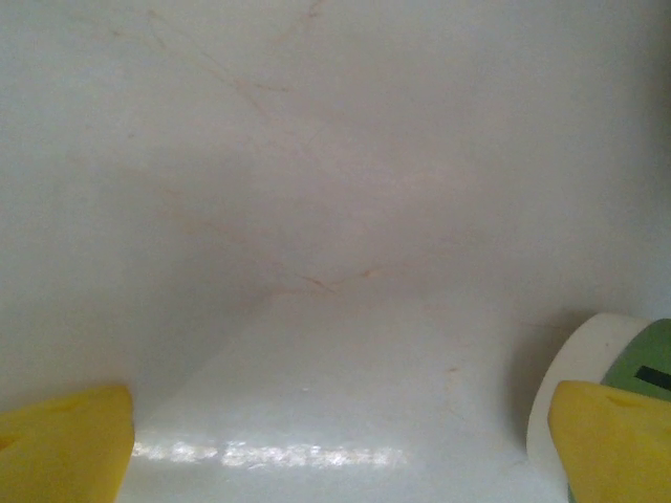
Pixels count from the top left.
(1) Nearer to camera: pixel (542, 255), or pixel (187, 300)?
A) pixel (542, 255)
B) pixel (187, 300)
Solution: B
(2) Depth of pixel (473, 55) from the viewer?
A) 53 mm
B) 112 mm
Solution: B
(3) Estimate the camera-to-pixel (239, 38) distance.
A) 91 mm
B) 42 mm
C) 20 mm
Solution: A
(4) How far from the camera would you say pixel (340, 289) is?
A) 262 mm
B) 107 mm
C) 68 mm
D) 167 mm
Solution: B
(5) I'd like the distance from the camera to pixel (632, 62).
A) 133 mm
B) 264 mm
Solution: A
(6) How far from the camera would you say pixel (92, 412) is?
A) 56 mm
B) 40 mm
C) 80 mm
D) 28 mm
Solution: C
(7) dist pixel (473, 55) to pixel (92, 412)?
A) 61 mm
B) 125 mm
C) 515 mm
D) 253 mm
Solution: B
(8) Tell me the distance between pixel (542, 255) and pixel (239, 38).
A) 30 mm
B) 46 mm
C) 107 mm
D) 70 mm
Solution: C
